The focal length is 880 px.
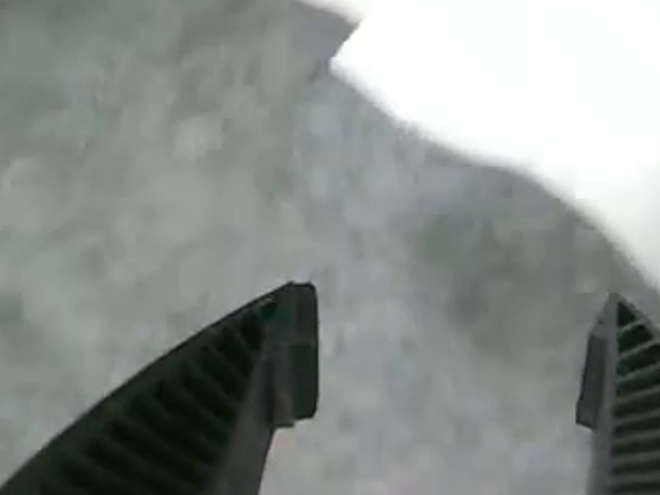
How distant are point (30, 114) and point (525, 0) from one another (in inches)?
3.26

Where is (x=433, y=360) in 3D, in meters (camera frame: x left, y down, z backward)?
(-0.019, 0.021, -0.169)

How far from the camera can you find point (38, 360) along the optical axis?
178mm

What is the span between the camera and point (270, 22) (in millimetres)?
136

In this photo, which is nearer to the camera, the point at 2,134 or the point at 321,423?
the point at 2,134

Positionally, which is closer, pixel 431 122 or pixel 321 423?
pixel 431 122

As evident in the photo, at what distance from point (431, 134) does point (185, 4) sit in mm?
44

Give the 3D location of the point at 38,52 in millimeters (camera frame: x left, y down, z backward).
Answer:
(47, -31, -142)

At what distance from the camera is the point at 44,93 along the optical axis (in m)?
0.146

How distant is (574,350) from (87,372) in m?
0.094

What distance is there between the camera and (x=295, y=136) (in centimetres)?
14.6

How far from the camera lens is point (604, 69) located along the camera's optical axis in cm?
12.7

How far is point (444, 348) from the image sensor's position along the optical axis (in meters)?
0.167

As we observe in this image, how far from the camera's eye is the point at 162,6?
13.6cm

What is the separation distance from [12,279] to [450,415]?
0.087 meters

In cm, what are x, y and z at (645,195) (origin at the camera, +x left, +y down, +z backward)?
(-5.1, -0.8, -14.1)

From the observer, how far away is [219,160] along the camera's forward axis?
150 mm

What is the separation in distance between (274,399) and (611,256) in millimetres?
67

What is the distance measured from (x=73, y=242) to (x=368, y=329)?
5.6cm

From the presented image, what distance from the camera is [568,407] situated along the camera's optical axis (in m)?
0.172

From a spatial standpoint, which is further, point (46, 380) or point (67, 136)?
point (46, 380)
